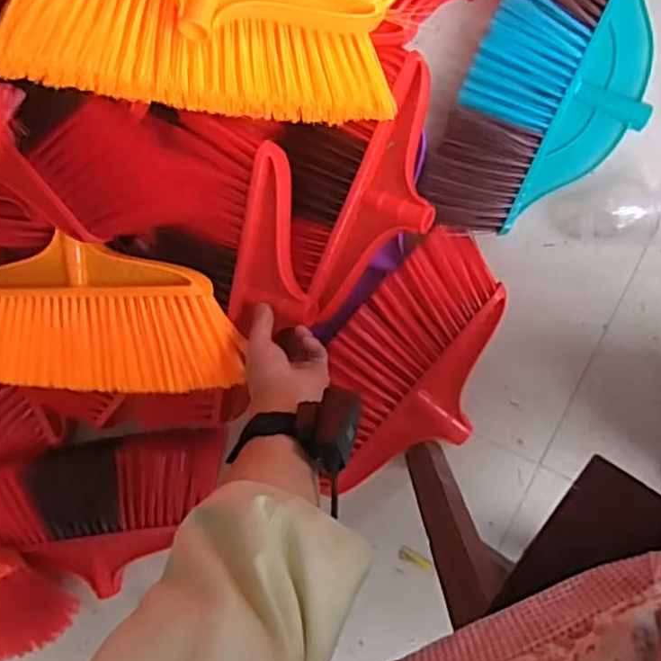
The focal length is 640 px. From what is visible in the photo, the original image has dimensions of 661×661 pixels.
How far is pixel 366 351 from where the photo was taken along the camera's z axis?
716mm

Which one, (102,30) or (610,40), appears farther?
(610,40)

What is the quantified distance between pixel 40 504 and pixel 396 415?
1.521 ft

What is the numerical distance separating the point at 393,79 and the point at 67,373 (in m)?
0.472

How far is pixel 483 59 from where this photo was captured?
674mm

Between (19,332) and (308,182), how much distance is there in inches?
14.59

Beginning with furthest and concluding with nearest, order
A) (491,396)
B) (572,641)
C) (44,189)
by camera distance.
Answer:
(491,396), (44,189), (572,641)

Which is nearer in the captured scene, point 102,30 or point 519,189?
point 102,30

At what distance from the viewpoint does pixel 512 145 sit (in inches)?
26.73

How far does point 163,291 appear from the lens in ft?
2.207

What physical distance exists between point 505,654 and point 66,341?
559mm

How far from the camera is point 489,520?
759mm

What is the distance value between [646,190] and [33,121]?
651 mm

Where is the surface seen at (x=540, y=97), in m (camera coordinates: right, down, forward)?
(0.228, -0.253, 0.672)

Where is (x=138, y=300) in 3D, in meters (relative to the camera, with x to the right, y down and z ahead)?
(-0.203, -0.033, 0.687)

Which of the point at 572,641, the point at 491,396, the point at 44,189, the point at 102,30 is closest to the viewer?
the point at 572,641

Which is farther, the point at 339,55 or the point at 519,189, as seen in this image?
the point at 519,189

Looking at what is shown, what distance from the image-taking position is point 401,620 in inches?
30.53

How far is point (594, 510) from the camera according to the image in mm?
421

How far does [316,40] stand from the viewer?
0.611 meters

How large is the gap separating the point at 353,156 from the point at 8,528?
614mm

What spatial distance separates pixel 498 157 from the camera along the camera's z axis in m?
0.683

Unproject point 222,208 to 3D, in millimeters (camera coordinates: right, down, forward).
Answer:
(-110, -127, 658)
